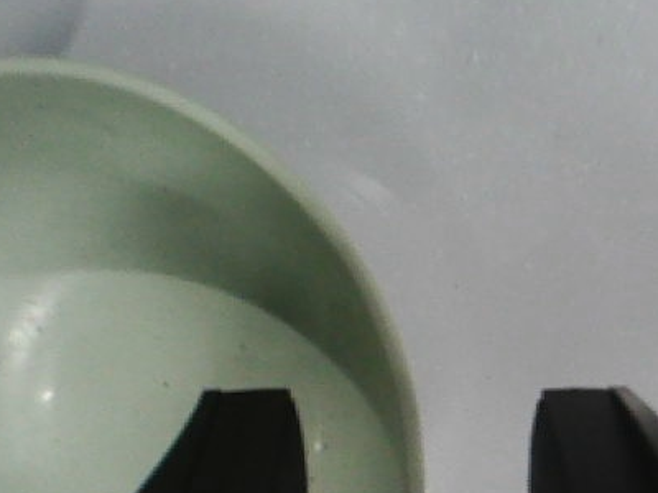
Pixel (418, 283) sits 0.18 m from the camera.
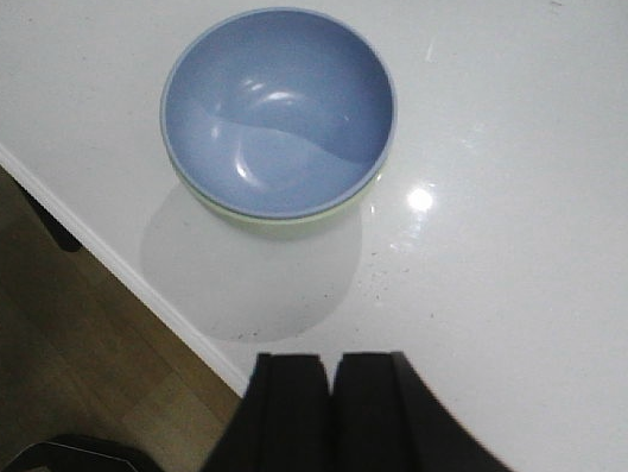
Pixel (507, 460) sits 0.32 m from the camera.
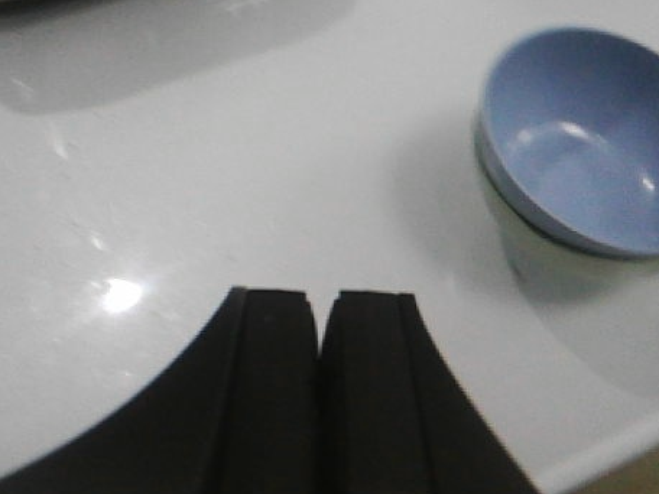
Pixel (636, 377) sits 0.37 m from the camera.
